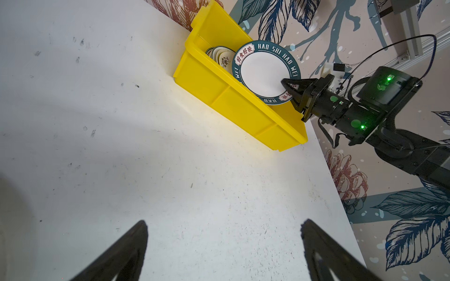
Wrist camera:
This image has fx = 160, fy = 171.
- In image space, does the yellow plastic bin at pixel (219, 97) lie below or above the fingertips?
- Above
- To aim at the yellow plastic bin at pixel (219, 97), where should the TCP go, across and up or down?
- Left 5 millimeters / up 4 millimeters
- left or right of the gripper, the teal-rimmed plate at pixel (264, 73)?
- Right
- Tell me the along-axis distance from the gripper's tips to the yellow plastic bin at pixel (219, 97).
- 288 millimeters
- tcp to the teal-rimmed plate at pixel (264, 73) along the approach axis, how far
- 387 millimeters
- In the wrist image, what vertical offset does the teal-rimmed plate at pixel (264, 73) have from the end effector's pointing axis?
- Up 41 millimeters
